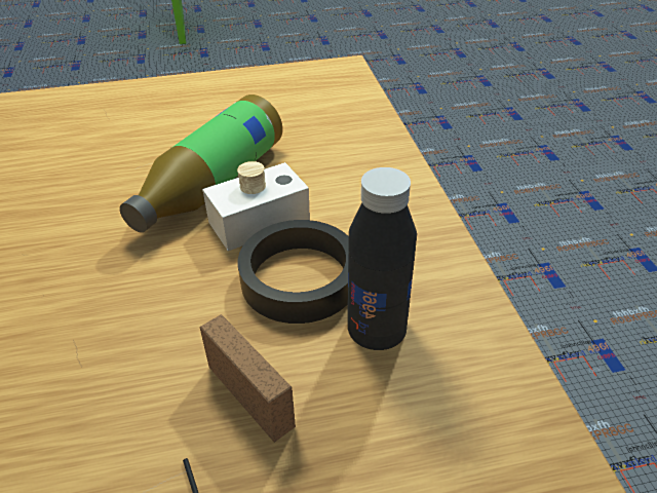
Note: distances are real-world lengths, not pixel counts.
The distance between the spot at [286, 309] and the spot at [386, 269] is 9.9cm.
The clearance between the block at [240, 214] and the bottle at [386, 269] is 11.5cm.
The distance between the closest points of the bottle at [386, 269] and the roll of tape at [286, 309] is 0.9cm.
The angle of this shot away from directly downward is 48°.
